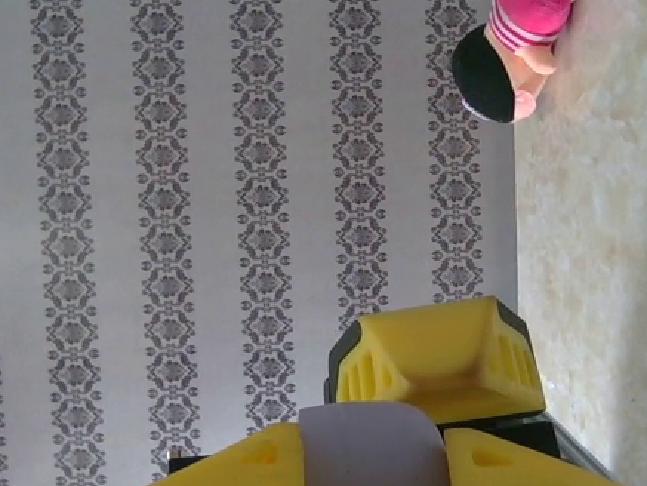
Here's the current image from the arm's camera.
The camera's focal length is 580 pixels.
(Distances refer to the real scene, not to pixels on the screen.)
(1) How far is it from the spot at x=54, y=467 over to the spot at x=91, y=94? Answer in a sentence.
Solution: The distance is about 20.5 in.
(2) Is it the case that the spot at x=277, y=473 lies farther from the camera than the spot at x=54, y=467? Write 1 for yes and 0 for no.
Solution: 0
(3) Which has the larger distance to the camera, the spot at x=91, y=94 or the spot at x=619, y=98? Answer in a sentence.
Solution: The spot at x=91, y=94 is further.
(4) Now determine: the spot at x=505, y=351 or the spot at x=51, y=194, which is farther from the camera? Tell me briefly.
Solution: The spot at x=51, y=194, I'd say.
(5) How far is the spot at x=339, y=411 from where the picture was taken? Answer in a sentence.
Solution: The depth is 3.5 in.
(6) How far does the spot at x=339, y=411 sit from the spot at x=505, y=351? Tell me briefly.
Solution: Close to 2.5 in.
